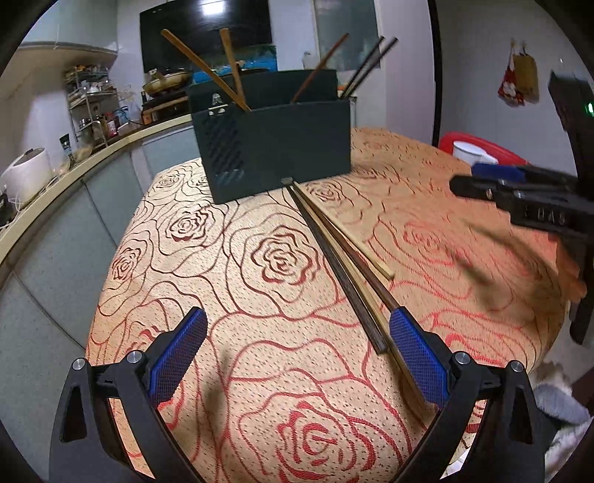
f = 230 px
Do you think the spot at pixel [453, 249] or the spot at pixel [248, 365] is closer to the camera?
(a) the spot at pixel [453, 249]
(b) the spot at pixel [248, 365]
b
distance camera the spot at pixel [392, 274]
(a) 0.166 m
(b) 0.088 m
a
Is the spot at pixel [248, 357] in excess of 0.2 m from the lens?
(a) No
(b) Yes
a
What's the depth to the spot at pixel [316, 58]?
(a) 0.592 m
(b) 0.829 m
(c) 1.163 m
c
